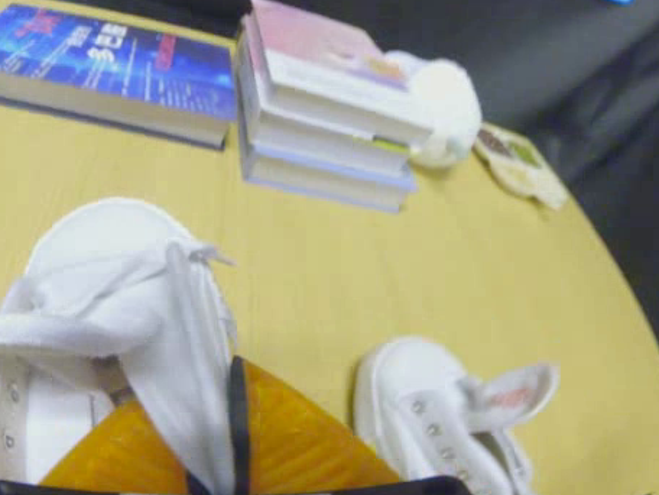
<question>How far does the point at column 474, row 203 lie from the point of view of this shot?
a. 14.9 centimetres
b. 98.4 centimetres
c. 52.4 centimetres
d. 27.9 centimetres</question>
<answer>c. 52.4 centimetres</answer>
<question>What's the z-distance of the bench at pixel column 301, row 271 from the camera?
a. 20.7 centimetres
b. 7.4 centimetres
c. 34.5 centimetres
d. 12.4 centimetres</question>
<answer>c. 34.5 centimetres</answer>
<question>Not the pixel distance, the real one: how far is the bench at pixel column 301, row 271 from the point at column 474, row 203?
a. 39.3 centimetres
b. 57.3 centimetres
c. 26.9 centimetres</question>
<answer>c. 26.9 centimetres</answer>
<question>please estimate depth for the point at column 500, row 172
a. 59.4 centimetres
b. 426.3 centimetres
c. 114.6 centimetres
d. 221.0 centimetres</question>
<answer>a. 59.4 centimetres</answer>
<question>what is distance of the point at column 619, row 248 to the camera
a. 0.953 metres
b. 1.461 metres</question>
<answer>a. 0.953 metres</answer>
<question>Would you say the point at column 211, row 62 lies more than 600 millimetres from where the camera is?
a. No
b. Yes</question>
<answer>a. No</answer>
